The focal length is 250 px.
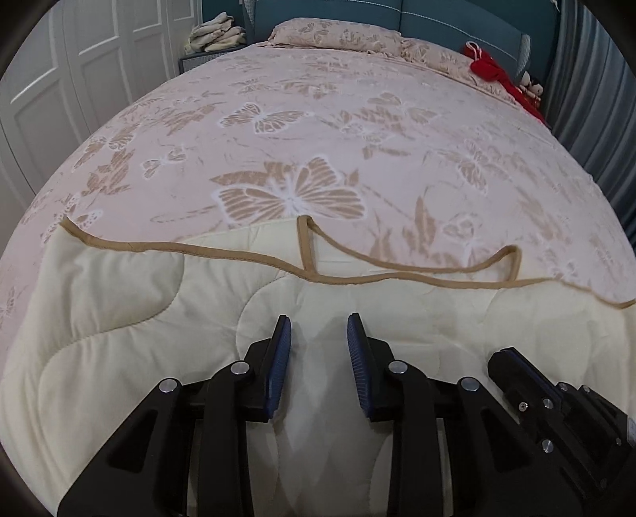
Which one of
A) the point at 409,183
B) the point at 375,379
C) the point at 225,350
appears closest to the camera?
the point at 375,379

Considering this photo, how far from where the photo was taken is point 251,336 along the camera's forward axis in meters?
0.110

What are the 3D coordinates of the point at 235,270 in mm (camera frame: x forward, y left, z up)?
(131, 46, -7)

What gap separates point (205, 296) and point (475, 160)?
37.8 centimetres

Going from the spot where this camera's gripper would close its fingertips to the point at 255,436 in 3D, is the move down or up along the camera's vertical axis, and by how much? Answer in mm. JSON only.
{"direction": "down", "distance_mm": 41}

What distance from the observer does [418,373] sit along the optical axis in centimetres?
7.0

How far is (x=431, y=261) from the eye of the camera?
18.1 cm

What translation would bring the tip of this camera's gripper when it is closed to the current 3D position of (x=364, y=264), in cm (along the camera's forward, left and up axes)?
(1.8, -2.9, 3.1)

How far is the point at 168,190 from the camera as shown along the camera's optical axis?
0.676 ft

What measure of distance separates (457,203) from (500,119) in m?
0.638

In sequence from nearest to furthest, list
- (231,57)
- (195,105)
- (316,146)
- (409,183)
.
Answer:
(409,183), (316,146), (195,105), (231,57)

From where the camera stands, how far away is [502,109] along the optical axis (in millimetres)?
653

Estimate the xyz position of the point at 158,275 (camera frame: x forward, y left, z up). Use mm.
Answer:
(122, 94, -10)

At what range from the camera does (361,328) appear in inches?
4.01

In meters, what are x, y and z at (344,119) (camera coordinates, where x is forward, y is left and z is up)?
(0.314, -0.038, 0.203)

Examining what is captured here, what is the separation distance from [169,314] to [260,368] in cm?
7.1

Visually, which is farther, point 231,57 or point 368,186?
point 231,57

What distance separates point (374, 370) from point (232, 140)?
0.289m

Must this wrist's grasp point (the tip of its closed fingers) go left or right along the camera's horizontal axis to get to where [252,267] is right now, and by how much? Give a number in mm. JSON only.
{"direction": "left", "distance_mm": 36}

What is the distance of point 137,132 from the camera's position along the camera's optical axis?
28.4 centimetres

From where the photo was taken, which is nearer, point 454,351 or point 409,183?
point 454,351

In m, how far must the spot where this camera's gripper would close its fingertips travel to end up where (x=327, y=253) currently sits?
0.046

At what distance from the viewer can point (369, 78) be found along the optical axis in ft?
1.623

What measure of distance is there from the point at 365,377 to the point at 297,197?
16.7 cm

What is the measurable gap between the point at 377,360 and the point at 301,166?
0.205 meters

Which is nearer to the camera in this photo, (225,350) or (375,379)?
(375,379)

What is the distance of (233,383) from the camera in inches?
2.61
